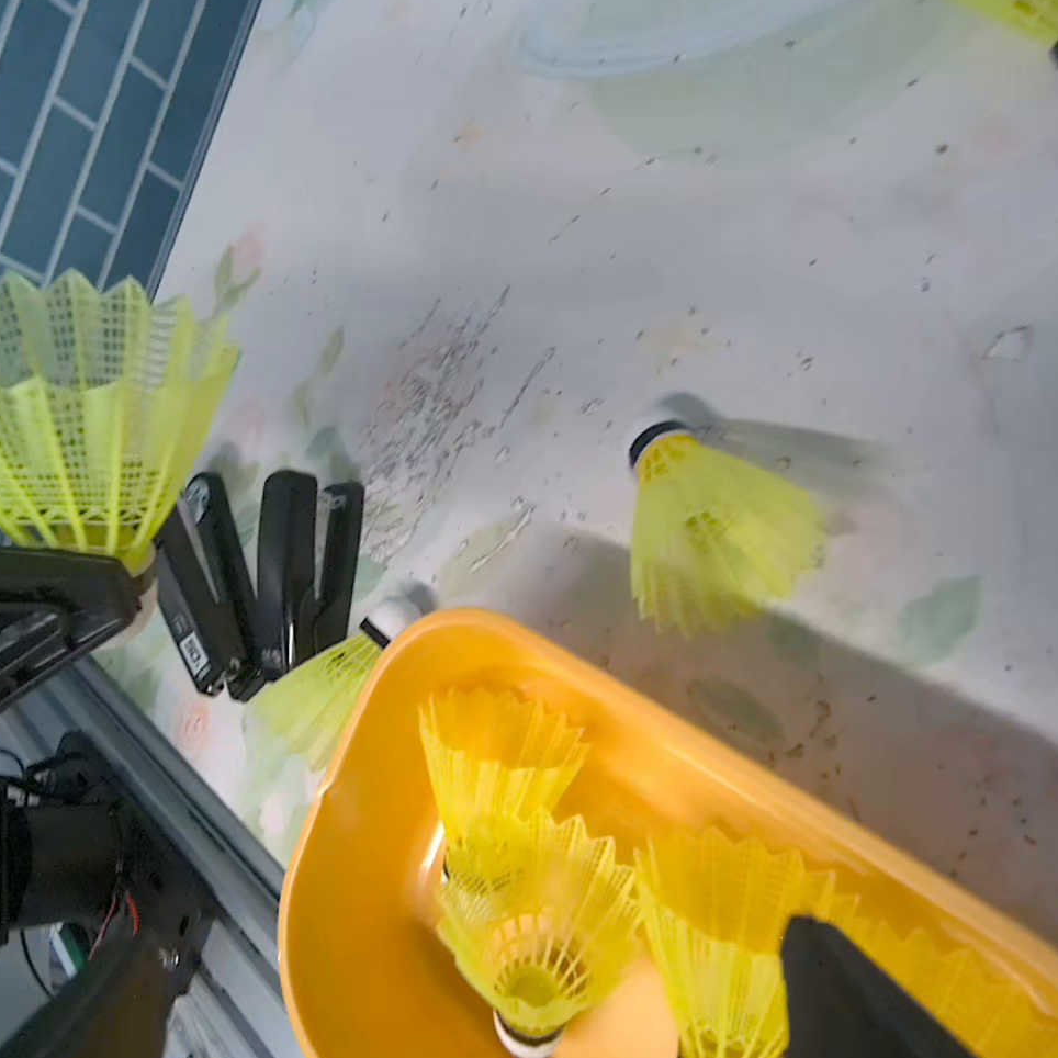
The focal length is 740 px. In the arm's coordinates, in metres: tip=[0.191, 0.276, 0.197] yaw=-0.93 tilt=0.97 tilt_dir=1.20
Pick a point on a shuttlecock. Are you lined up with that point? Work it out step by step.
Shuttlecock: at (49, 415)
Spot straight below the gripper: (802, 858)
Gap right in the image ≈ -0.069 m
Gap up in the image ≈ 0.079 m
Image right, in the arm's axes = (cos(yaw), sin(yaw)) = (cos(-0.93), sin(-0.93)) = (0.598, -0.802)
Image up, in the arm's axes = (-sin(yaw), cos(yaw)) = (0.802, 0.598)
Move = gap right × image right + gap up × image up = -0.069 × (0.598, -0.802) + 0.079 × (0.802, 0.598) = (0.022, 0.103) m
Goal = tip + move = (0.191, 0.276) + (0.022, 0.103) = (0.213, 0.379) m
Distance to move = √(0.022² + 0.103²) = 0.105 m
Lined up (within 0.02 m)? 0.105 ≥ 0.02, so no
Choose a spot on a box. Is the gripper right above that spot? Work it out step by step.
Box: at (347, 946)
Spot straight below the gripper: (802, 858)
Gap right in the image ≈ -0.167 m
Gap up in the image ≈ -0.038 m
Image right, in the arm's axes = (cos(yaw), sin(yaw)) = (cos(-0.93), sin(-0.93)) = (0.598, -0.802)
Image up, in the arm's axes = (-sin(yaw), cos(yaw)) = (0.802, 0.598)
Move = gap right × image right + gap up × image up = -0.167 × (0.598, -0.802) + (-0.038) × (0.802, 0.598) = (-0.130, 0.111) m
Goal = tip + move = (0.191, 0.276) + (-0.130, 0.111) = (0.061, 0.387) m
Distance to move = √((-0.130)² + 0.111²) = 0.171 m
Lined up (within 0.02 m)? 0.171 ≥ 0.02, so no
